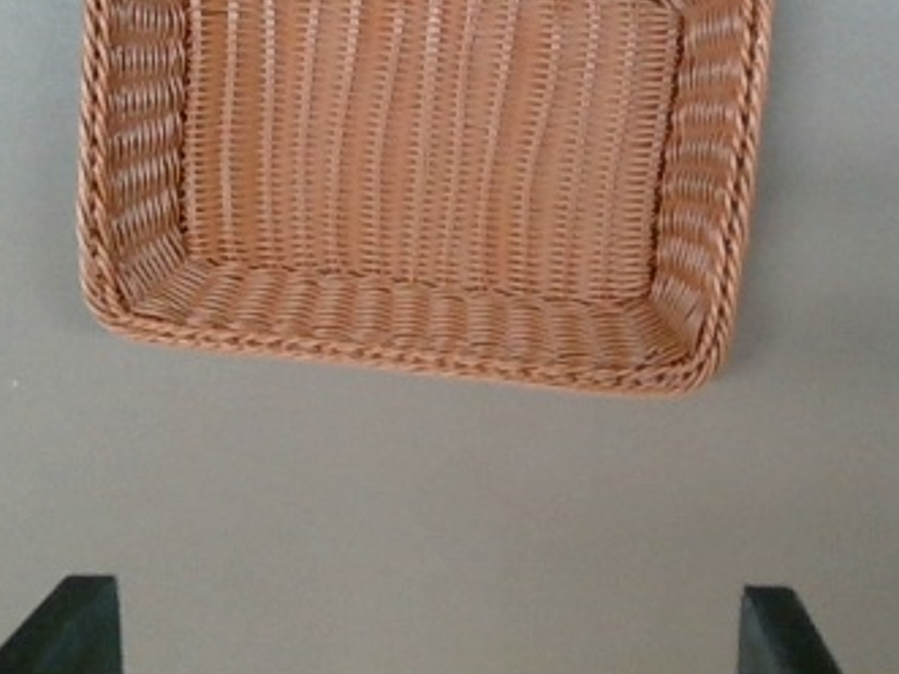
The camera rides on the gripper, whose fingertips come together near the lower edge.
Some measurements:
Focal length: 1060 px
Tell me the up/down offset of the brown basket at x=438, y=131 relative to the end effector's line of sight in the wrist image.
Up by 8.8 centimeters.
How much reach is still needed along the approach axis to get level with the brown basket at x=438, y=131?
Approx. 43.8 centimeters.
